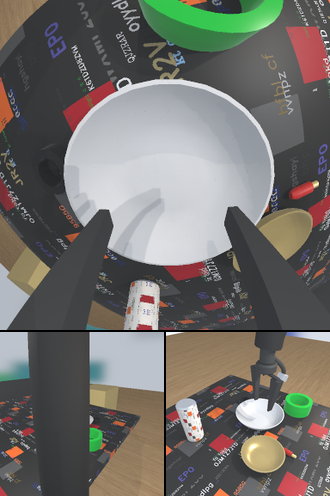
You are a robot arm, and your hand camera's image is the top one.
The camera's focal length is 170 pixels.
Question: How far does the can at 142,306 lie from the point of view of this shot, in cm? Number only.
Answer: 18.9

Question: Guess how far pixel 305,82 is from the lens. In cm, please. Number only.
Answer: 11.2

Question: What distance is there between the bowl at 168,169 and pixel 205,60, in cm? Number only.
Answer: 10.1

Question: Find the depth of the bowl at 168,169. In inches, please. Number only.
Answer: 5.9

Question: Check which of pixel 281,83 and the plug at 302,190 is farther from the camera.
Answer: plug at 302,190

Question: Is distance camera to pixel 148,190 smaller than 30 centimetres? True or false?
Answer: true

